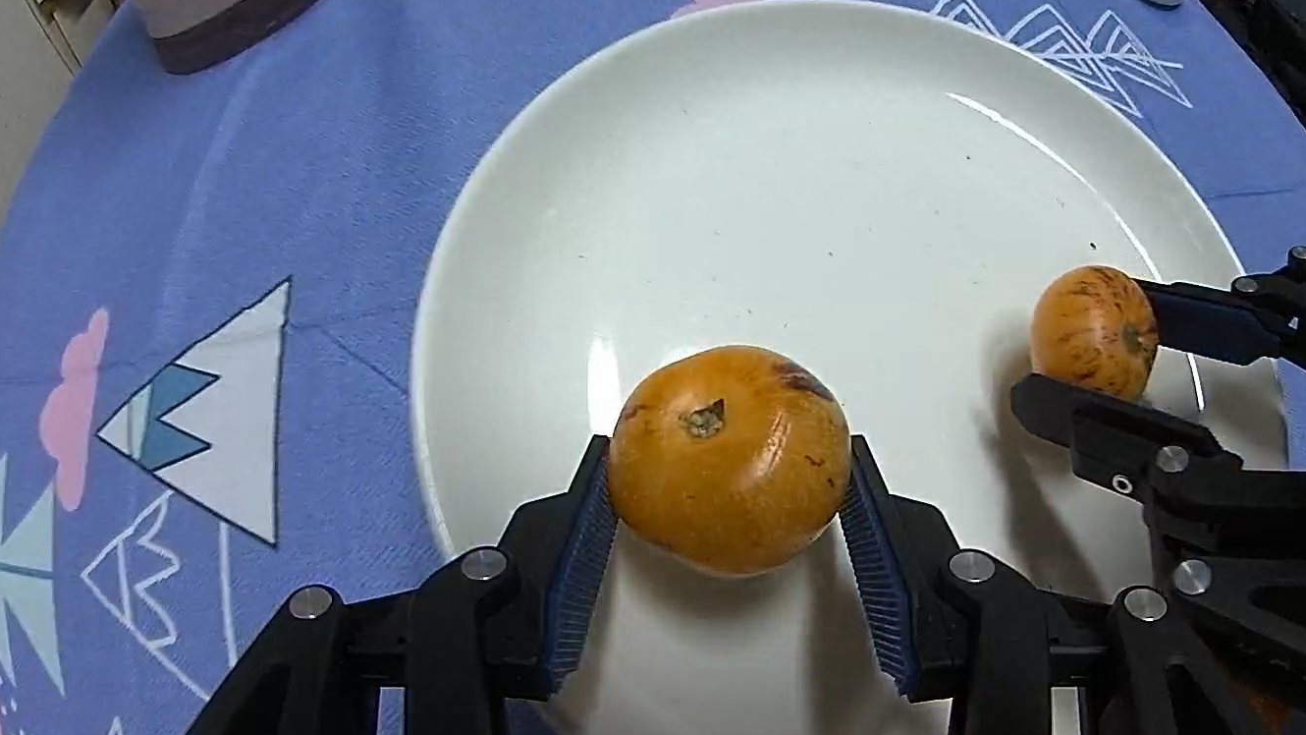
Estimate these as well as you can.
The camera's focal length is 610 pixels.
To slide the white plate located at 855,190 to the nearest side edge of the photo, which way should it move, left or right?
right

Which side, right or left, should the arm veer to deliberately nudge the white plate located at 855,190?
right

